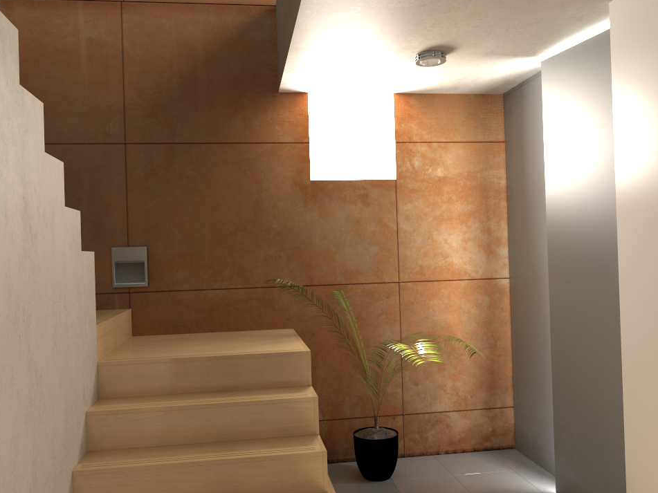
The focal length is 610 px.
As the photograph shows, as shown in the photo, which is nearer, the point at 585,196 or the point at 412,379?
the point at 585,196

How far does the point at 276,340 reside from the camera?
3.57 m

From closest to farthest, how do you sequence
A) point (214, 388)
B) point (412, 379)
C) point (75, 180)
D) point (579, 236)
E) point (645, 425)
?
point (645, 425), point (214, 388), point (579, 236), point (75, 180), point (412, 379)

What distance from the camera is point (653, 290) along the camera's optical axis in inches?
99.5

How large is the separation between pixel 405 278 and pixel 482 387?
0.95 metres

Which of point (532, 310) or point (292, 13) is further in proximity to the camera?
point (532, 310)

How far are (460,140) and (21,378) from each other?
3272 mm

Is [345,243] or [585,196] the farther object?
[345,243]

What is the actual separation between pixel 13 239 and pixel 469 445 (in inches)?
134

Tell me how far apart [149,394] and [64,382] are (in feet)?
2.13

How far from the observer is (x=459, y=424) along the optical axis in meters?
4.30

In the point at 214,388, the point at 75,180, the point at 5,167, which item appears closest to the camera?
the point at 5,167

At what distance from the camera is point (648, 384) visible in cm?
257

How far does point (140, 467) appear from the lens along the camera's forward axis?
99.7 inches

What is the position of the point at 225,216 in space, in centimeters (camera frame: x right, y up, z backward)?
(-69, 20, -408)

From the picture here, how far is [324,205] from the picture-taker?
13.7 feet

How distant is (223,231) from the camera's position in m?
4.08

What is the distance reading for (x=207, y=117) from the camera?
408cm

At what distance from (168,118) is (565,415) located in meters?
3.04

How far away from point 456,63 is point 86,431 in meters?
2.81

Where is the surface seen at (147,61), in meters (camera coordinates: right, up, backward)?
(-1.19, 1.21, -4.03)

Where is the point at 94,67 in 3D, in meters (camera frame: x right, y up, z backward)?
(-1.52, 1.16, -3.98)

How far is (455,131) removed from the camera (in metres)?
4.33
